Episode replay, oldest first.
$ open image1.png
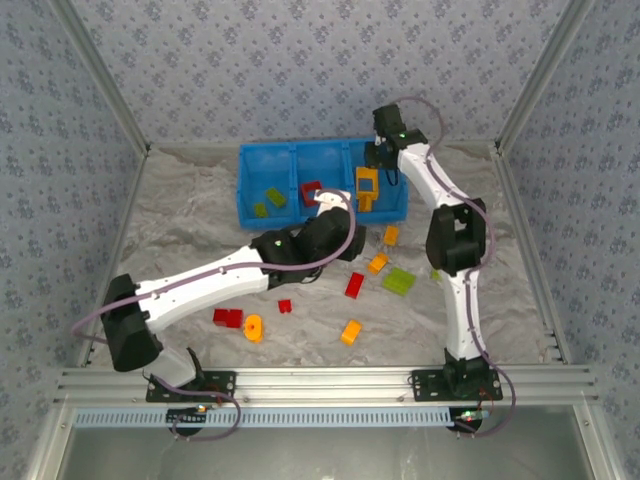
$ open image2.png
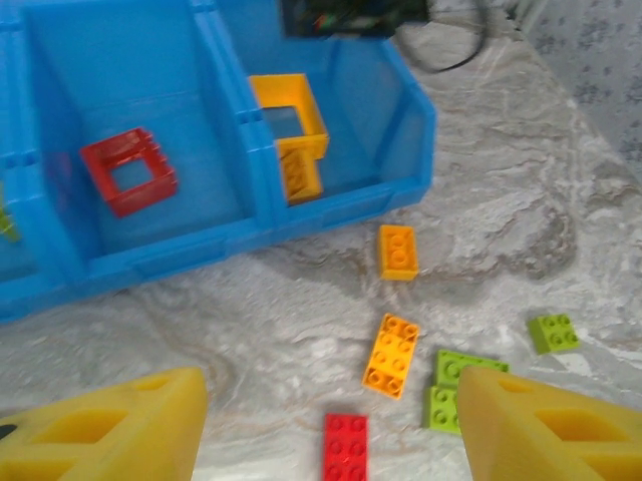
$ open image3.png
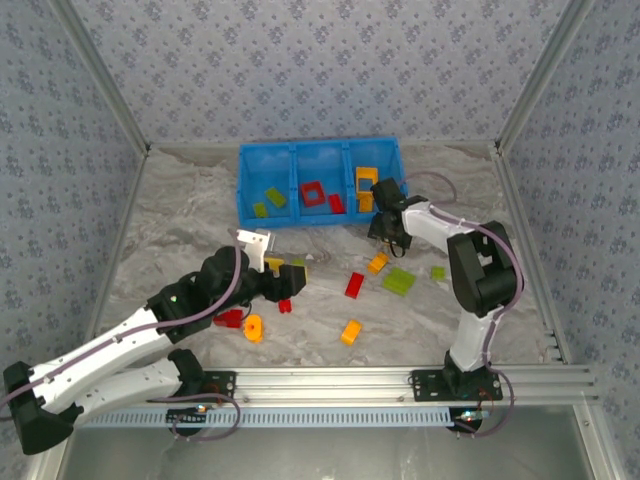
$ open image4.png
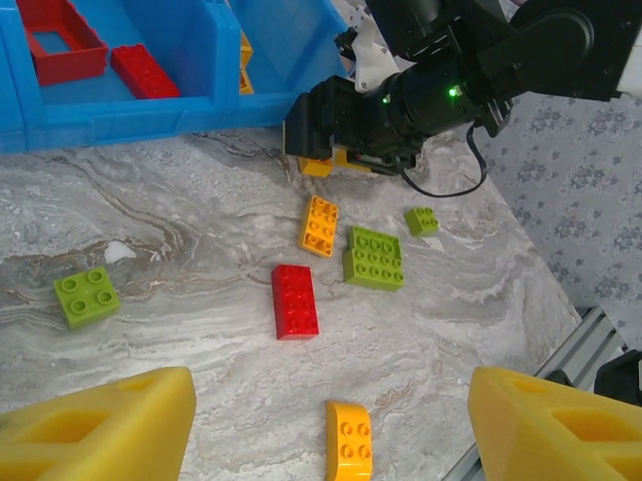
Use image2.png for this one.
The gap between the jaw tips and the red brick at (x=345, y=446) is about 0.22 m.
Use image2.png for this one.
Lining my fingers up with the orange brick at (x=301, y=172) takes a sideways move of 0.03 m left.
